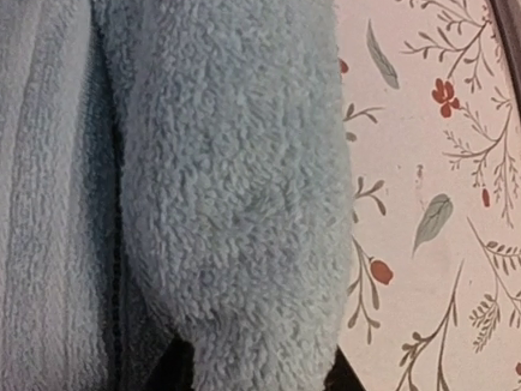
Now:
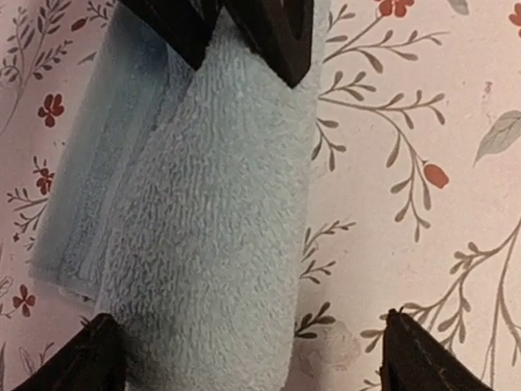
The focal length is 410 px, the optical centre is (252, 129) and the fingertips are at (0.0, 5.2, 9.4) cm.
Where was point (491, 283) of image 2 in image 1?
[432, 364]
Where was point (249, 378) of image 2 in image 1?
out of view
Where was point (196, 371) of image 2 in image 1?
out of view
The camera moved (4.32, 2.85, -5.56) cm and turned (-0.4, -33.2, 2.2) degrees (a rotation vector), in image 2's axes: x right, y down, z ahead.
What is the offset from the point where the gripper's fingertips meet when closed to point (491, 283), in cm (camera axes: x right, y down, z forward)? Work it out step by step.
Same point in image 1: (432, 364)
Lens distortion: significant, but it mostly cancels in the depth
With the camera's turn undone = (432, 364) rotated by (0.4, 33.2, -2.2) degrees = (898, 502)
Parallax in x = 898 − 491 = 407 px
Pixels from centre = 898 − 252 = 646 px
Depth = (focal length × move right − pixels from centre × move ahead) / parallax = (410 × 4.32 − 646 × (-5.56)) / 407 = (1771.2 − (-3591.76)) / 407 = 5362.96 / 407 = 13.2 cm
Right of the camera ≈ 9.2 cm
Down from the camera ≈ 5.9 cm
From the fingertips = (right, down, depth) − fingertips = (9.2, 5.9, 13.2) − (0.0, 5.2, 9.4) = (9.2, 0.7, 3.8) cm
Between the fingers? no
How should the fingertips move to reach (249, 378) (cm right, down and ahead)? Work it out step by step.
Same point in image 1: out of view, so can't triangulate
Depth by eye ≈ 8.9 cm
Right of the camera ≈ -0.1 cm
Down from the camera ≈ 6.2 cm
From the fingertips = (right, down, depth) − fingertips = (-0.1, 6.2, 8.9) − (0.0, 5.2, 9.4) = (-0.1, 1.0, -0.5) cm
Between the fingers? yes
